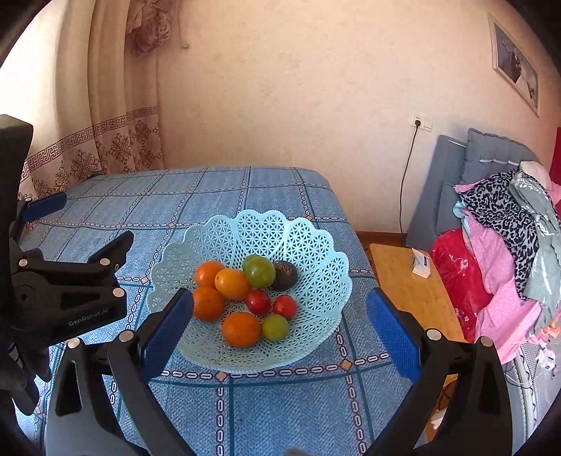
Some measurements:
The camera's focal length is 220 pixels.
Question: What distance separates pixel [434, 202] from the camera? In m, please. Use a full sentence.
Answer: Pixel [434, 202] lies at roughly 1.126m from the camera.

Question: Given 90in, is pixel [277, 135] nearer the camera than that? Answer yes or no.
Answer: yes

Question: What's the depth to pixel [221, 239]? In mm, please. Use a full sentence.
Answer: Pixel [221, 239] has a depth from the camera of 294mm.

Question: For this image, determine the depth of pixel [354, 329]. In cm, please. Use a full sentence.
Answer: Pixel [354, 329] sits 21.9cm from the camera.

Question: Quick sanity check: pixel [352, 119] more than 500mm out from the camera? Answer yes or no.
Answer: yes

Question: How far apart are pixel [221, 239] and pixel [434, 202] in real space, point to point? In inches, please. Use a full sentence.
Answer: Measured point to point, pixel [221, 239] and pixel [434, 202] are 54.7in apart.

